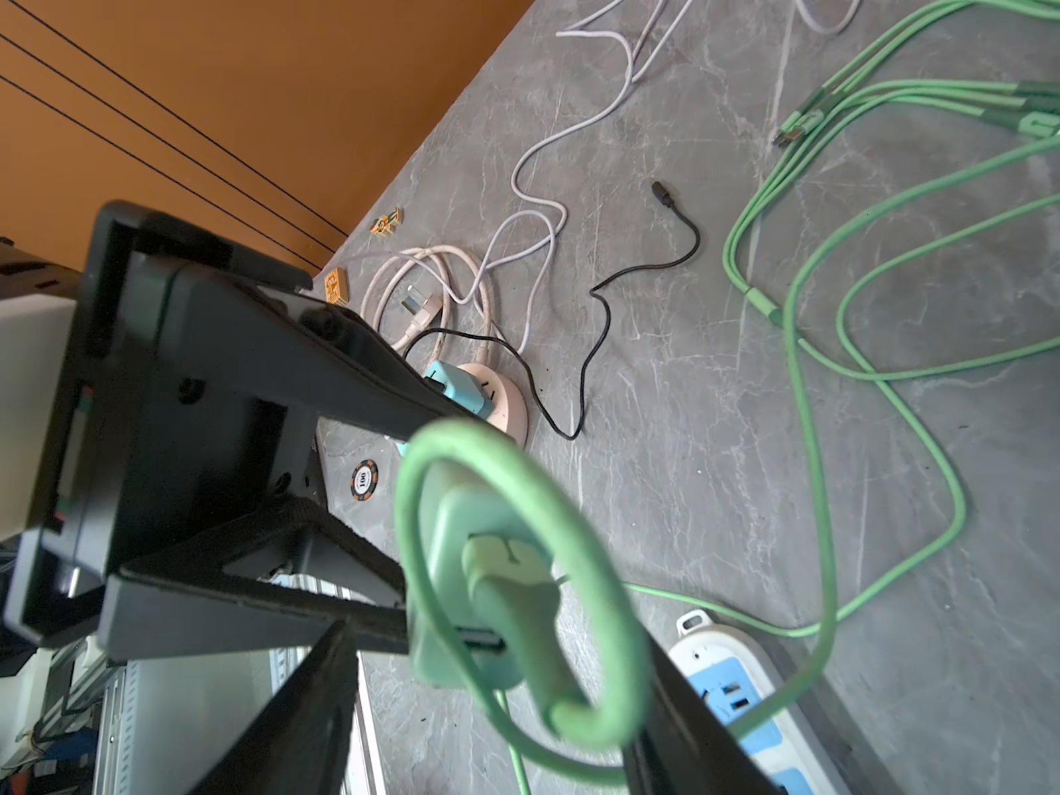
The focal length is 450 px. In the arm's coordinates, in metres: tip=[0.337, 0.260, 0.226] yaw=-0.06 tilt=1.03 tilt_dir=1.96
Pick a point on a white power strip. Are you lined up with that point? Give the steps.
White power strip: pixel (726, 666)
Spot straight below the gripper: (487, 642)
Error right in the image ≈ 0.011 m
Error up in the image ≈ -0.019 m
Image right, in the arm's axes = (cos(yaw), sin(yaw)) = (cos(-0.06), sin(-0.06)) = (0.998, -0.060)
Image up, in the arm's axes = (-sin(yaw), cos(yaw)) = (0.060, 0.998)
Move = error right × image right + error up × image up = 0.011 × (0.998, -0.060) + (-0.019) × (0.060, 0.998) = (0.010, -0.020) m
New position = tip + move = (0.337, 0.260) + (0.010, -0.020) = (0.347, 0.240) m
Distance to move = √(0.010² + (-0.020)²) = 0.022 m
Lined up (within 0.02 m)? 0.022 ≥ 0.02, so no
